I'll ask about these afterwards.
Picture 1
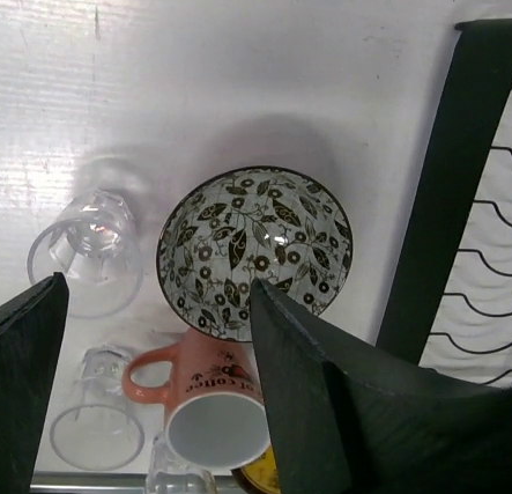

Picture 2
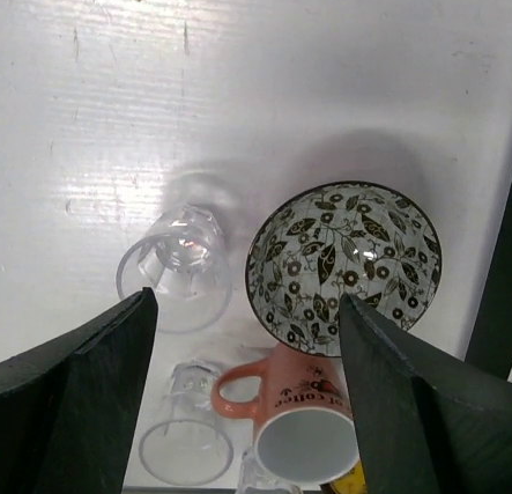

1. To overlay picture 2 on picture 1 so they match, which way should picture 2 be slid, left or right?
left
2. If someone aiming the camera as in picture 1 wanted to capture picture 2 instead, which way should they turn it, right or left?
left
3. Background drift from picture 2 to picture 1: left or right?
left
